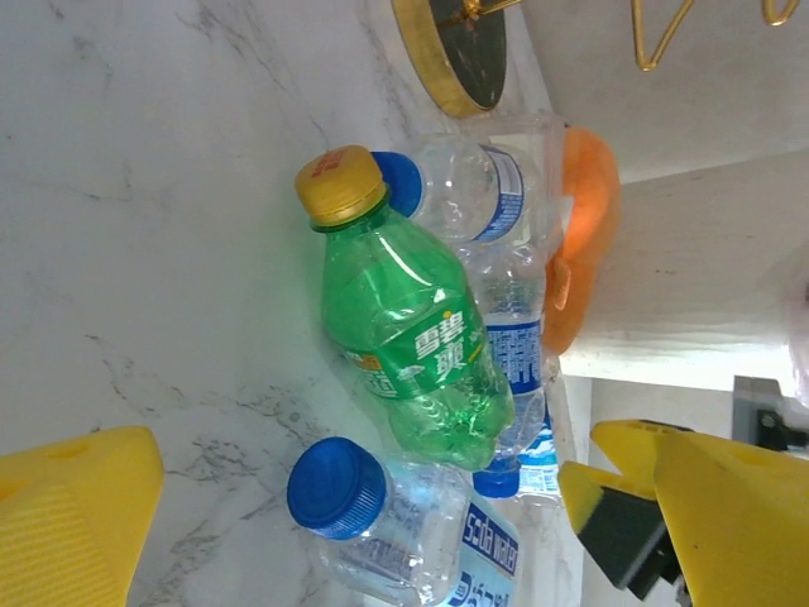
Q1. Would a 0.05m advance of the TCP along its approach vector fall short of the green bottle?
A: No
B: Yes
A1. B

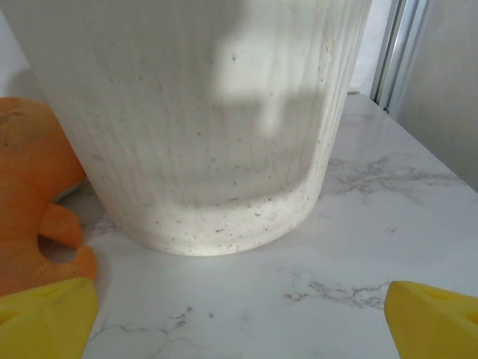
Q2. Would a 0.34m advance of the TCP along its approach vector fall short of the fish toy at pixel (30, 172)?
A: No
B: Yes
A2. A

